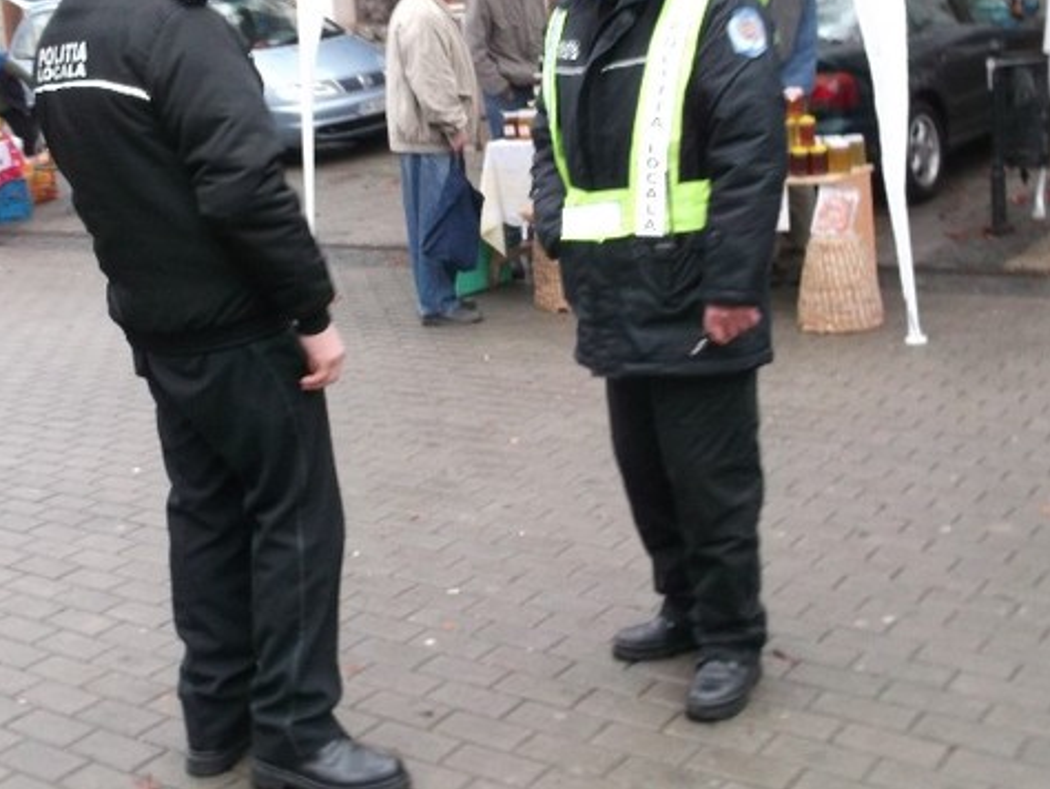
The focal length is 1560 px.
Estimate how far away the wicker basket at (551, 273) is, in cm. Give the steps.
Edge pixels: (536, 239), (554, 314)
Real size ≈ 40.3 cm
Apparent size = √((554 - 536)² + (314 - 239)²) = 77 px
Depth = focal length · real size / apparent size = 1560 · 40.3 / 77 = 816.5 cm
